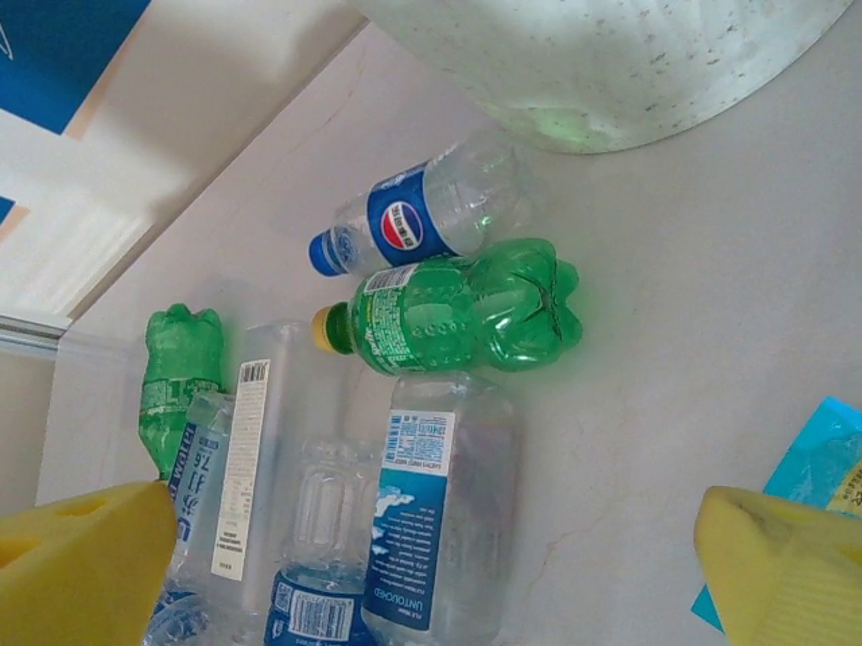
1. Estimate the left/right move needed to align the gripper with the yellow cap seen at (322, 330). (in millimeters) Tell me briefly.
Roughly 67 mm left for the yellow cap seen at (322, 330).
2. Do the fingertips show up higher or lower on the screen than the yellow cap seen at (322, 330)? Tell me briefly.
The fingertips are lower in the photo.
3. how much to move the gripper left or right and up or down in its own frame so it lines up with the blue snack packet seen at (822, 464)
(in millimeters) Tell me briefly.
Go 131 mm right and 50 mm down.
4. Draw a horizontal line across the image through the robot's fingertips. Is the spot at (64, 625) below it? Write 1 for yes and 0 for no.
1.
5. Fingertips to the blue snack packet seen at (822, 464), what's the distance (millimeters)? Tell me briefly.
approx 156 mm
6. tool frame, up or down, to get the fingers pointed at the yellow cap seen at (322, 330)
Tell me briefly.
It's down in the gripper's frame.
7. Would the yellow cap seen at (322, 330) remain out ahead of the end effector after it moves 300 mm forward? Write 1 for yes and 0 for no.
0
